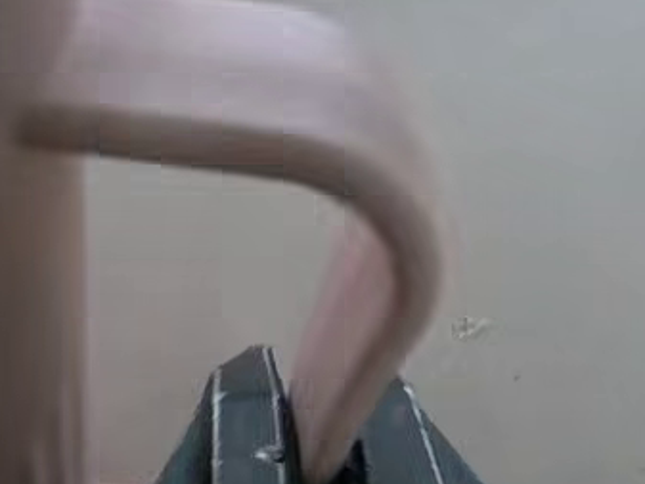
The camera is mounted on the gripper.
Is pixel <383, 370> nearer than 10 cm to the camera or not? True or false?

true

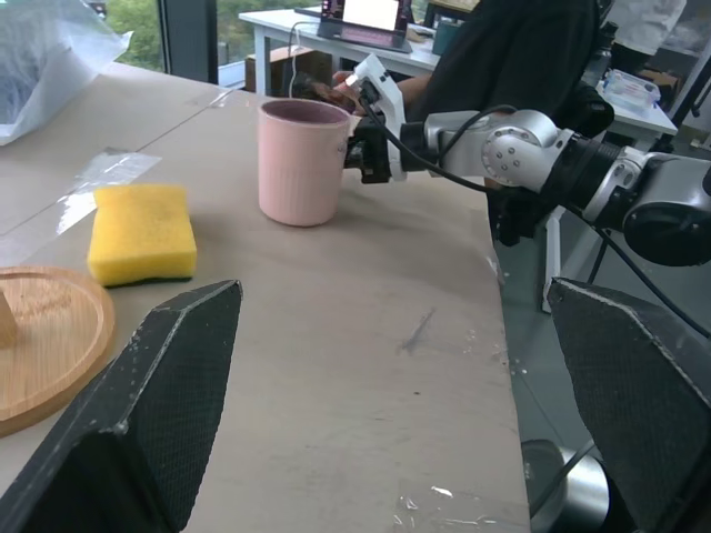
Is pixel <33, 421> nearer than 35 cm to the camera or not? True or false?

true

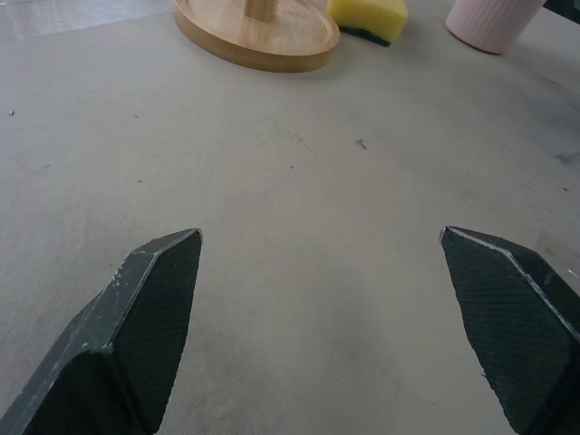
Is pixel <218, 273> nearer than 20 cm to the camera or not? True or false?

true

